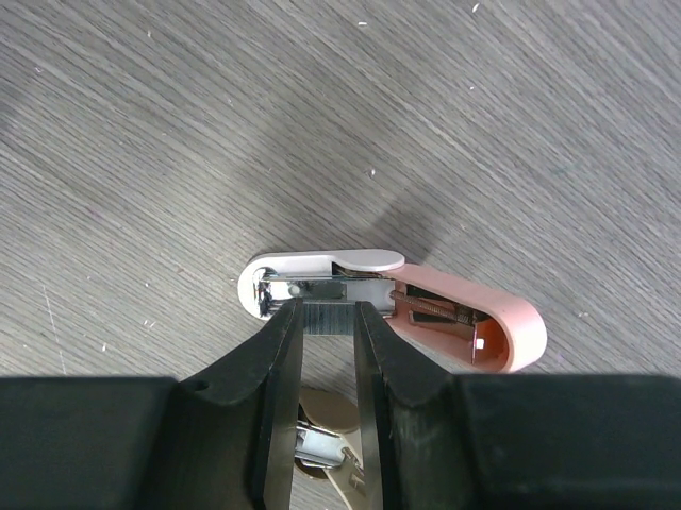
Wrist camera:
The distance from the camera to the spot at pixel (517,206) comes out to 7 in.
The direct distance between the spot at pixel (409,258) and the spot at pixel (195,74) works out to 4 in.
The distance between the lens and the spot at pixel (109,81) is 6 in.
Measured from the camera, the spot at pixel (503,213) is 7 in away.
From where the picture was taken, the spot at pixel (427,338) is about 6 in away.
